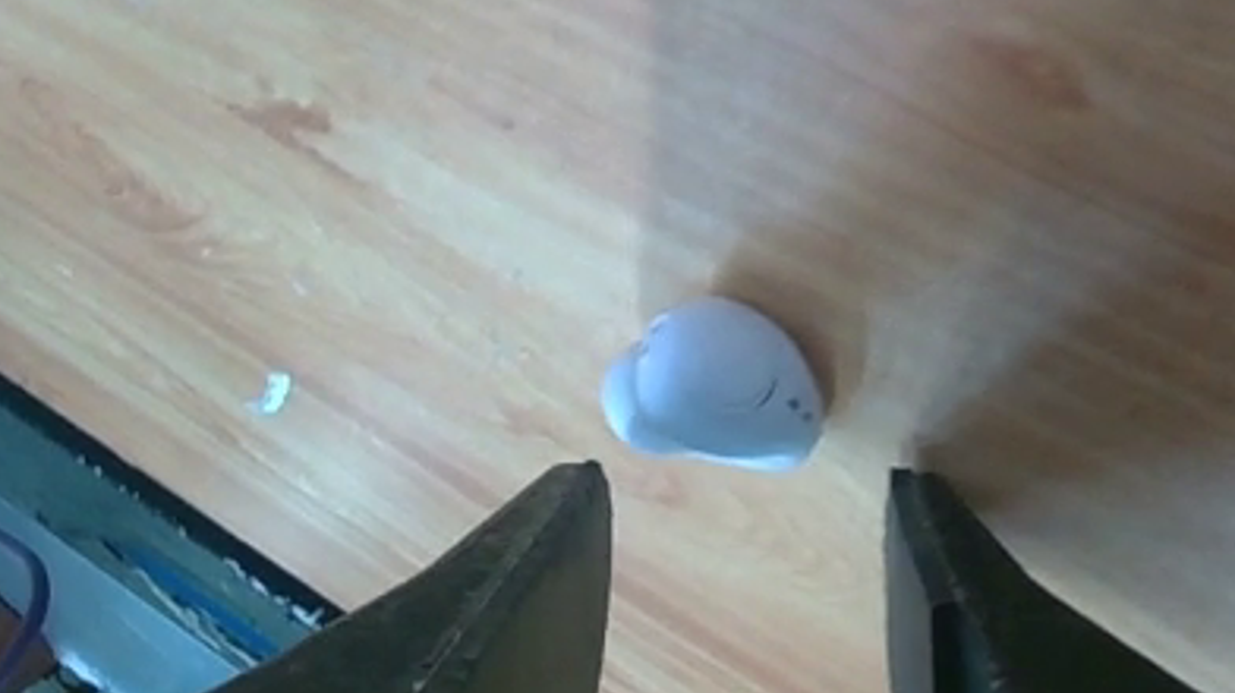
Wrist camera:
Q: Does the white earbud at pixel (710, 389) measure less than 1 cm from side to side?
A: Nope
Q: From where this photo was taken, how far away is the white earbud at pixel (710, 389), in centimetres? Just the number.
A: 14.0
